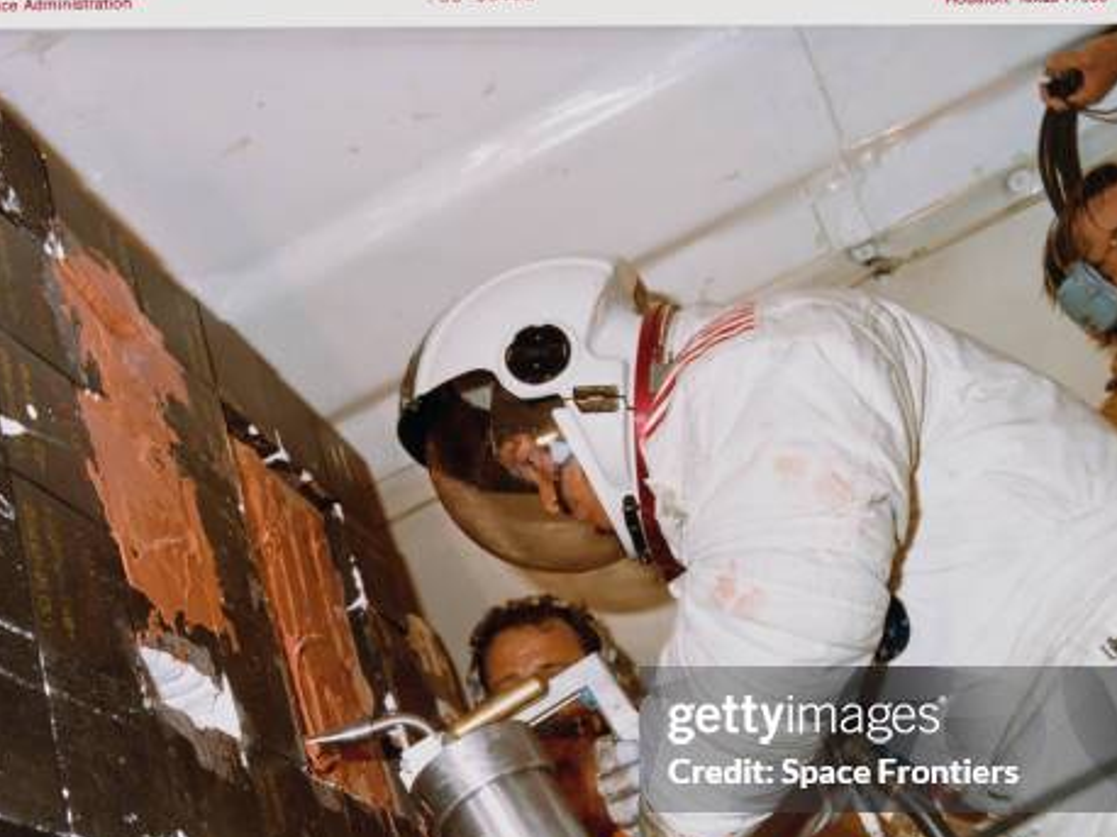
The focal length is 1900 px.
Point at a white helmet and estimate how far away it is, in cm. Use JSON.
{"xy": [535, 406], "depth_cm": 215.4}
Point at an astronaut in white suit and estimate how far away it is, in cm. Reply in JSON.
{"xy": [845, 530], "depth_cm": 171.7}
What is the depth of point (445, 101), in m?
2.345
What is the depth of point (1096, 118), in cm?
253.0
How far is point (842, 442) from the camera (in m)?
1.750
